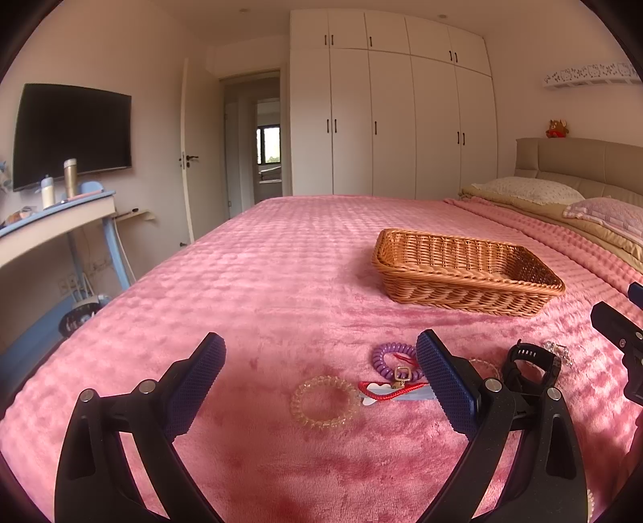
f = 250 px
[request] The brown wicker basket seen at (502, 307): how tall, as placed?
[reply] 5.7 cm
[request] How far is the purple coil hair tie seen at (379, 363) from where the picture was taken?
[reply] 20.9 cm
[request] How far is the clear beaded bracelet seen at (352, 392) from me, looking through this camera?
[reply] 18.0 cm
